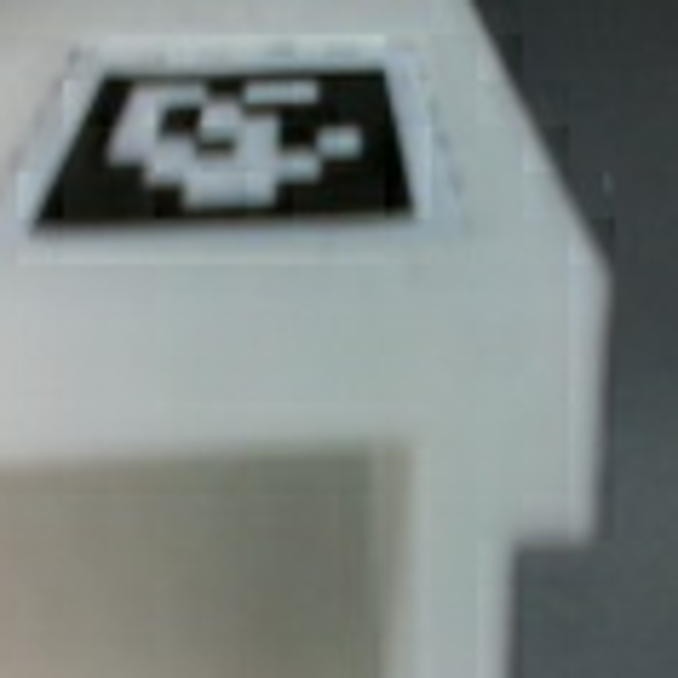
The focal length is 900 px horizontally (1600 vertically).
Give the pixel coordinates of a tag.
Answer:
(244, 146)

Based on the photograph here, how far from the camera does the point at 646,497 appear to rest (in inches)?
6.00

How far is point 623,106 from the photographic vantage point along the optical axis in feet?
0.45

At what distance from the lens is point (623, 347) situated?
0.15 meters

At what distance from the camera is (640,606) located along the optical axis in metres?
0.16

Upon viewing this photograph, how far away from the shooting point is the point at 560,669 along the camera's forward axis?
0.16 metres

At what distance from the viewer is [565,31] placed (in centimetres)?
13.5

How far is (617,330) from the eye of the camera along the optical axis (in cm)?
14.6
